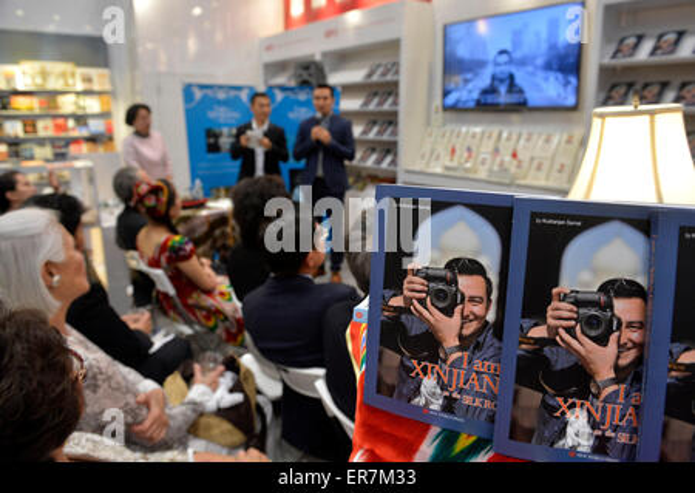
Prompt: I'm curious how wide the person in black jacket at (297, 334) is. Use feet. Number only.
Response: 1.6

